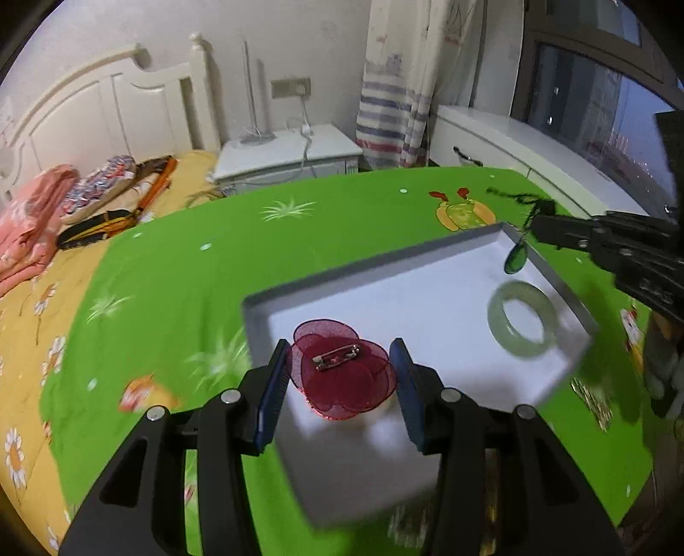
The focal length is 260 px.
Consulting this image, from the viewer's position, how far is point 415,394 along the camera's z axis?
0.262 ft

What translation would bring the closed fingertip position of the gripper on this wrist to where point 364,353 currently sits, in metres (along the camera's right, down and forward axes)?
(0.012, 0.003, 0.005)

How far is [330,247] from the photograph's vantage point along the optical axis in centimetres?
27.7

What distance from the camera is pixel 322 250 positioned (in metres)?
0.274

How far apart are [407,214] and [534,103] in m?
0.942

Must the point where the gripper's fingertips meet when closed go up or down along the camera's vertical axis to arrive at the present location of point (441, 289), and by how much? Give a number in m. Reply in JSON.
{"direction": "up", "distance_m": 0.027}

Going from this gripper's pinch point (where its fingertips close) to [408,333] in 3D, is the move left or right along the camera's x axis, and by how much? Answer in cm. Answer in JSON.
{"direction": "right", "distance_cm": 5.4}

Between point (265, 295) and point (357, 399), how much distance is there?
112 mm

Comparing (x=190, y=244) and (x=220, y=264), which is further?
(x=190, y=244)

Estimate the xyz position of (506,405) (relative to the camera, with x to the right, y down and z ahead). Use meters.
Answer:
(0.129, 0.096, 0.159)

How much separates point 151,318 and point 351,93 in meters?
1.251

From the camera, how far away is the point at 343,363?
131 millimetres

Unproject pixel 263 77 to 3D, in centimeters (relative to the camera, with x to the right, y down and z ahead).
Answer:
(-33.8, -88.6, 85.5)

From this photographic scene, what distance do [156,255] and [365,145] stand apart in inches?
34.40

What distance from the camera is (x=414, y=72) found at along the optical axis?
623mm

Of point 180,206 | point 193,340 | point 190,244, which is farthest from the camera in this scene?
point 180,206

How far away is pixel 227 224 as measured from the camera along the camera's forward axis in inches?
12.16

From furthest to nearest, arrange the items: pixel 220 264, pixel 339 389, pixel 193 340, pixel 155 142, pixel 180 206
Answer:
pixel 155 142, pixel 180 206, pixel 220 264, pixel 193 340, pixel 339 389

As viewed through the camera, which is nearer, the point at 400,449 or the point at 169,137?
the point at 400,449

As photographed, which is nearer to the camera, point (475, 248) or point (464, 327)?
point (464, 327)

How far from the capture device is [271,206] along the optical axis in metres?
0.332

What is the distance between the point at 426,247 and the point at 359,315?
0.298 feet

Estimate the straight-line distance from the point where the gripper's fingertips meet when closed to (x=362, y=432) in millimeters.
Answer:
71

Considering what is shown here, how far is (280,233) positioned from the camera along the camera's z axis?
0.962ft

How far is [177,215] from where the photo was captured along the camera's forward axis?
1.081ft

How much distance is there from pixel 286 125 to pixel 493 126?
910 millimetres

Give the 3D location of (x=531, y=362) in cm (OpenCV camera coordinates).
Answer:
(16.8, 7.1, 18.1)
